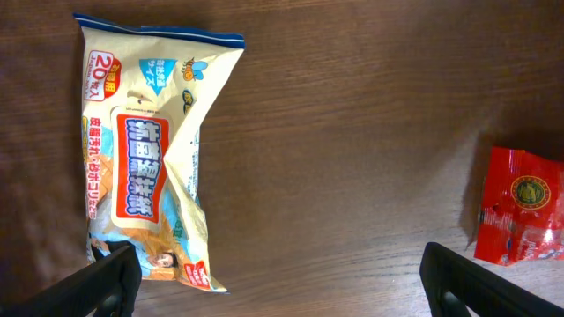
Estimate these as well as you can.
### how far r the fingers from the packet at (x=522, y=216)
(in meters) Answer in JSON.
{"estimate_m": 0.279}

